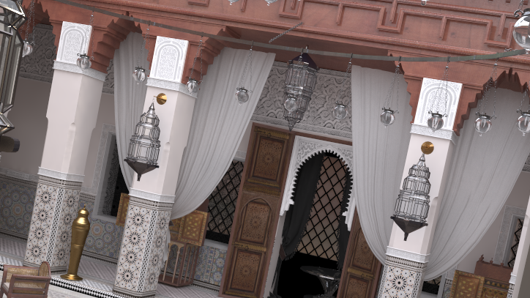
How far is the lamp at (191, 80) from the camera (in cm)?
379.8
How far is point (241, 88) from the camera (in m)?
3.703
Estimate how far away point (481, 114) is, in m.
2.843
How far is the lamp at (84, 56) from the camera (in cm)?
372.5
